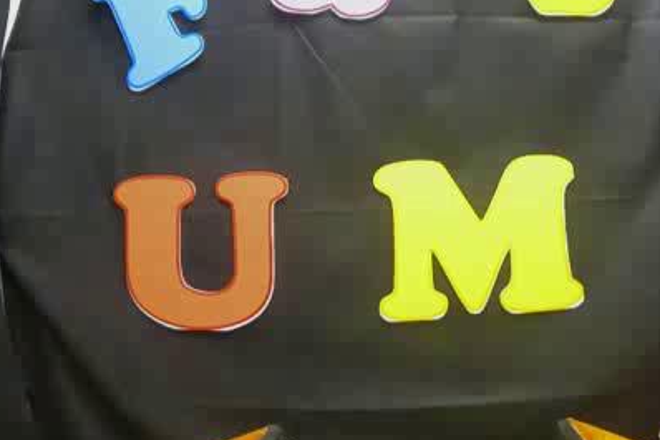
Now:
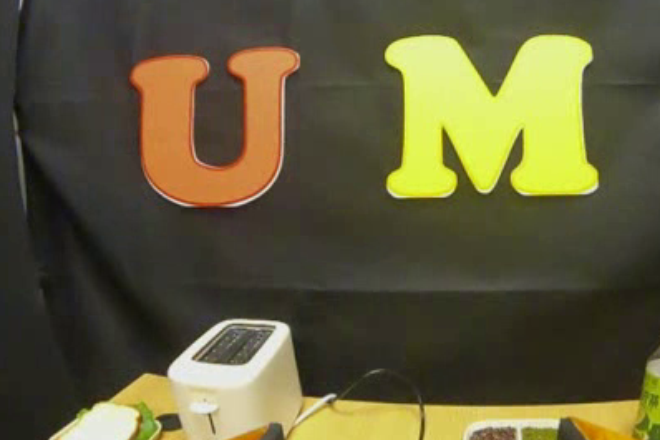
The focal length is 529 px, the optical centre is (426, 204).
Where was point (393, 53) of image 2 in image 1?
[382, 179]
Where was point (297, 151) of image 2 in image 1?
[288, 277]
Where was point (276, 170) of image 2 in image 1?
[267, 295]
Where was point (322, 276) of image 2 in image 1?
[319, 396]
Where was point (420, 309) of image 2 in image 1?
[418, 425]
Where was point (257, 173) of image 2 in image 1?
[249, 298]
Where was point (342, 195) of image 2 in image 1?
[335, 319]
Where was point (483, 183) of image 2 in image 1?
[473, 304]
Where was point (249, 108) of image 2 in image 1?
[238, 233]
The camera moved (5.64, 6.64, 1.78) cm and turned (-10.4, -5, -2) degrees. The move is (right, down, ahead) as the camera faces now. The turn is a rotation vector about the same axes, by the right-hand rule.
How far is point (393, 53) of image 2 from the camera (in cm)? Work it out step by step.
Same point in image 1: (382, 179)
Lens distortion: too large to triangulate
Depth by eye ≈ 78.1 cm
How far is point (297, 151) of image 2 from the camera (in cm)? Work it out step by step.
Same point in image 1: (288, 277)
Lens distortion: too large to triangulate
Depth by eye ≈ 80.9 cm
